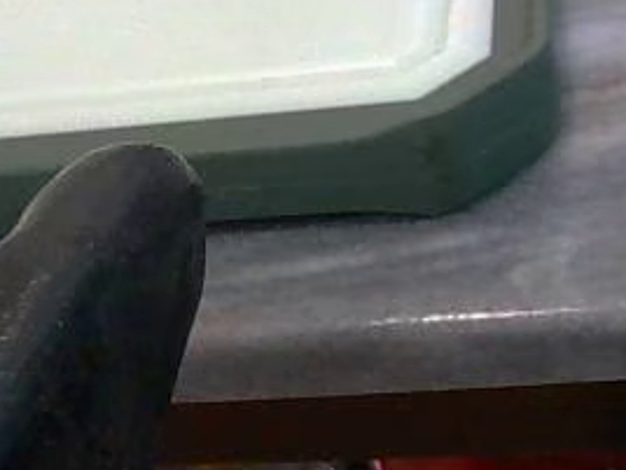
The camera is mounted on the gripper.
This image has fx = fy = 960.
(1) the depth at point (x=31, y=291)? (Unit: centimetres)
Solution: Estimated at 7.3 centimetres.
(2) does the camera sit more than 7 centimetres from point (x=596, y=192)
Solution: Yes.
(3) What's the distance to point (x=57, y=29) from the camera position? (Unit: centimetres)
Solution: Somewhere near 23.4 centimetres.
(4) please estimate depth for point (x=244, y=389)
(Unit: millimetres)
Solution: Estimated at 181 millimetres.
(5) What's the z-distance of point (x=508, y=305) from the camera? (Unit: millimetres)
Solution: Maybe 164 millimetres.
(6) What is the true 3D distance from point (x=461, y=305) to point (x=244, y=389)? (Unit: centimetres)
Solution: It's about 4.3 centimetres.
